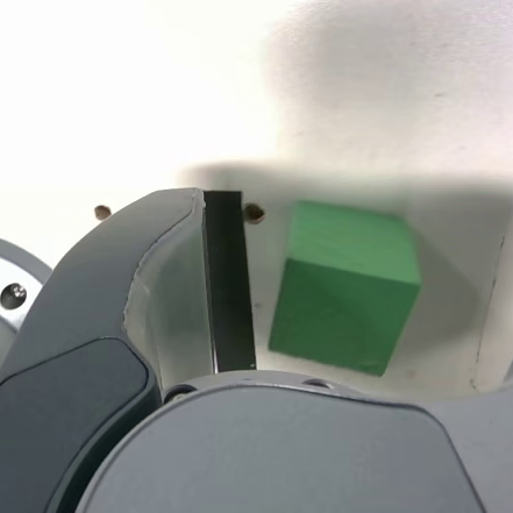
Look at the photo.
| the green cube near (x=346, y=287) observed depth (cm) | 14 |
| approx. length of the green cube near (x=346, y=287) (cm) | 6 |
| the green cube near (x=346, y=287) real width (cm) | 4 |
